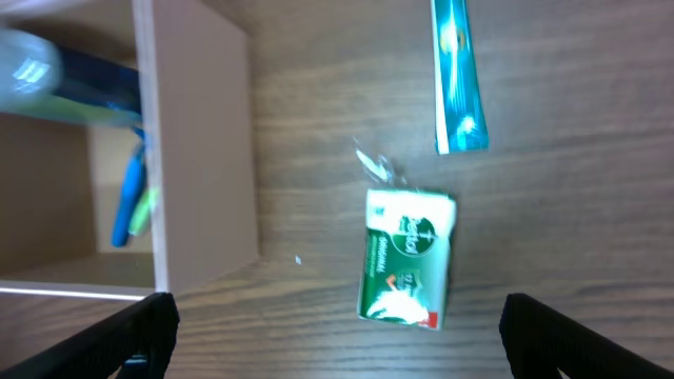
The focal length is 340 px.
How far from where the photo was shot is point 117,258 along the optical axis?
0.306 meters

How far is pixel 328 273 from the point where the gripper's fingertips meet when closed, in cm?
17.5

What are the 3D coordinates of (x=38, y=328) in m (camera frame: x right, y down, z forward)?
(-0.326, 0.156, 0.374)

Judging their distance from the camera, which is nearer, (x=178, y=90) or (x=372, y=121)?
(x=178, y=90)

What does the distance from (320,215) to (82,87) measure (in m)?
0.193

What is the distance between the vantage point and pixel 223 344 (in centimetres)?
29.9

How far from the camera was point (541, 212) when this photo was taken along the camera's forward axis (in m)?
0.219

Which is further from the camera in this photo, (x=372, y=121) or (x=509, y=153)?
(x=372, y=121)

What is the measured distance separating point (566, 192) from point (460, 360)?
134 millimetres

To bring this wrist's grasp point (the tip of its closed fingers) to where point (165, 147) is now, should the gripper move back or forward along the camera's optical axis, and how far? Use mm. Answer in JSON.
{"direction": "forward", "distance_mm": 91}

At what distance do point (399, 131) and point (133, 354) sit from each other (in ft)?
0.682

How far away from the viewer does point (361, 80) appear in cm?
25.3

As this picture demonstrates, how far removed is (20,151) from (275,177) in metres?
0.210

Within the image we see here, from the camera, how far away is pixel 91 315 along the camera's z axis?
0.349m

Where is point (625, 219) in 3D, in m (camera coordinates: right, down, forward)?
(0.177, 0.019, 0.206)

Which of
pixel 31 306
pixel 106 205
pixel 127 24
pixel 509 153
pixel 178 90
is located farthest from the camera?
pixel 31 306

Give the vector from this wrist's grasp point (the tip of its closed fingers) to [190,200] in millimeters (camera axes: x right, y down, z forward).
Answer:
(-85, -27, 108)

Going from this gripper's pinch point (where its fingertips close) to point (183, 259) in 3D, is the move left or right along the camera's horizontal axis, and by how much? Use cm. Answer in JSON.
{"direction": "left", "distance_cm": 8.6}

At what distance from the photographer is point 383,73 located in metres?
0.248

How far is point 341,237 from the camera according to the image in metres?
0.263

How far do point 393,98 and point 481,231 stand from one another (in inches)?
4.38

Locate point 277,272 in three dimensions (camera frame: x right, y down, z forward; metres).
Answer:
(-0.046, 0.069, 0.280)

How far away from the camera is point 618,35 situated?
203 millimetres

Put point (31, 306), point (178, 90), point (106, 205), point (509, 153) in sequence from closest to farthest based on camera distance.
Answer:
point (178, 90)
point (509, 153)
point (106, 205)
point (31, 306)

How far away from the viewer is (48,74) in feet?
0.717

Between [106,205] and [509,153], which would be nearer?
[509,153]

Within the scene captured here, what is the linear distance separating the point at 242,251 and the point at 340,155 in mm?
103
